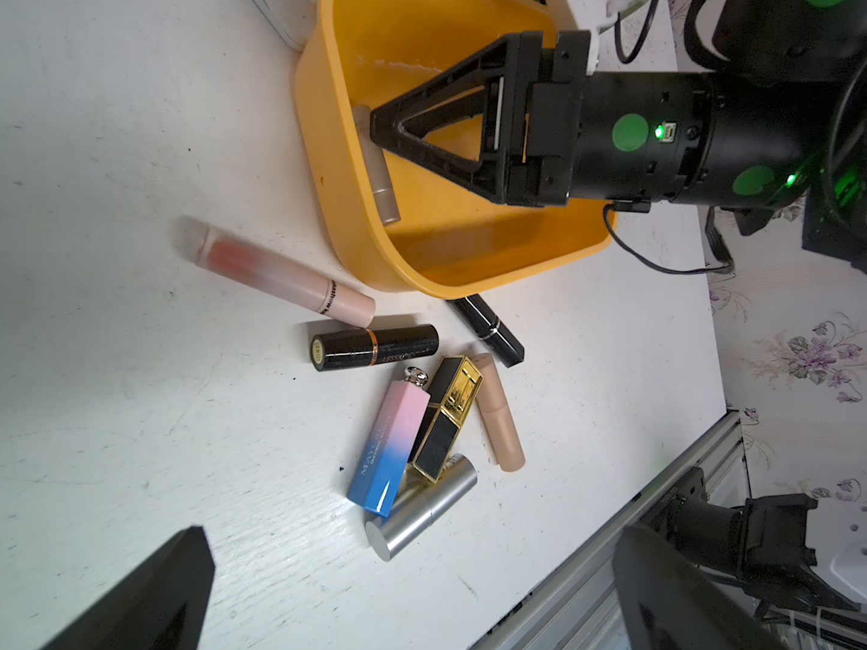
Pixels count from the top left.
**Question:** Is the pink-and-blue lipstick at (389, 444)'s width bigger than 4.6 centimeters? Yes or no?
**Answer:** no

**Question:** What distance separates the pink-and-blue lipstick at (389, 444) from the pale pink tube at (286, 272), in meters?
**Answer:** It comes to 0.103 meters.

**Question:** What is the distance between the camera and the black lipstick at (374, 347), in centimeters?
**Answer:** It's roughly 22.8 centimeters from the lens.

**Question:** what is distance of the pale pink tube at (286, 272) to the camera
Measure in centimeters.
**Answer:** Roughly 20.3 centimeters.

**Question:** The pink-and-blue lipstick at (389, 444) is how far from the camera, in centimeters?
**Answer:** Somewhere near 22.8 centimeters.

